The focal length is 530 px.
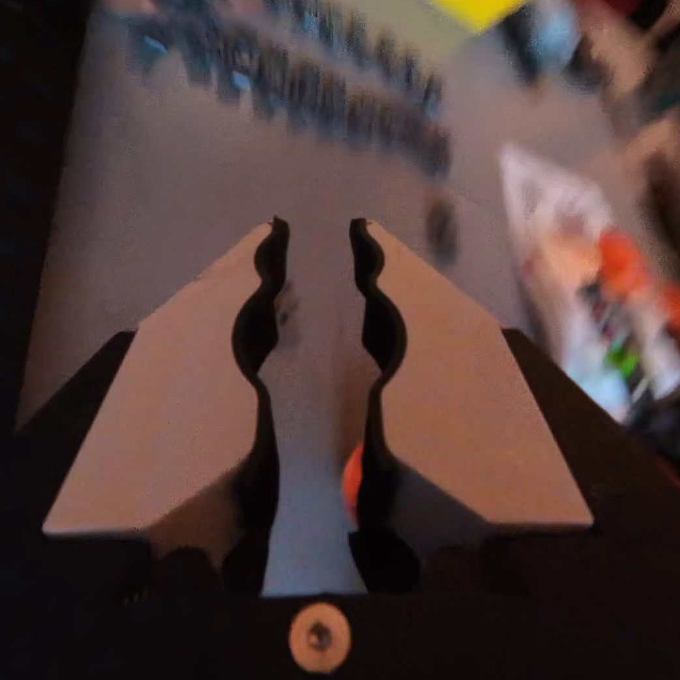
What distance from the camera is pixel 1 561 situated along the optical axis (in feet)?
0.208

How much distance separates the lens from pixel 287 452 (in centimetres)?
21.0

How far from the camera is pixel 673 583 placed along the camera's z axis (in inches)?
2.49

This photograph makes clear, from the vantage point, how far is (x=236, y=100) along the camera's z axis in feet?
0.796

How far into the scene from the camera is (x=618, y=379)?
0.538ft

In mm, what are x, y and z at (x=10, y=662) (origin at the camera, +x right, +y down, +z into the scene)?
(-32, 30, 54)

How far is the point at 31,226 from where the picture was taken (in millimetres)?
158

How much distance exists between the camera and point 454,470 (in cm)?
7.4

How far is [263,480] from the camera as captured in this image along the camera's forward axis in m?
0.077

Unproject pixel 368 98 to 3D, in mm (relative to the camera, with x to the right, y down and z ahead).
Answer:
(17, -147, 299)

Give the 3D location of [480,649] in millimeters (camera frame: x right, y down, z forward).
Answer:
(13, 28, 54)

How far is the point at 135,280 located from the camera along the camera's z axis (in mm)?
192
